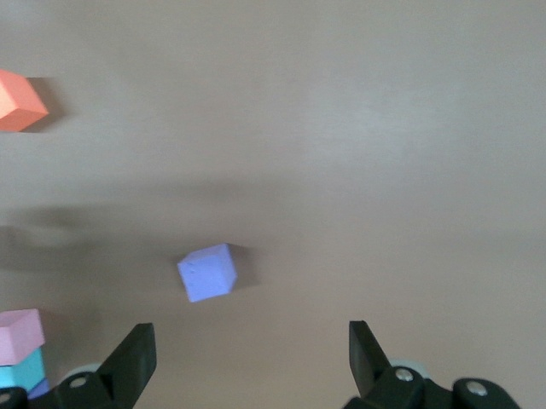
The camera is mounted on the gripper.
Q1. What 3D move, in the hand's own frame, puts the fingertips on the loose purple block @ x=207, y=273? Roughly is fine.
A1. Shift 0.08 metres left, 0.07 metres down and 0.30 metres forward.

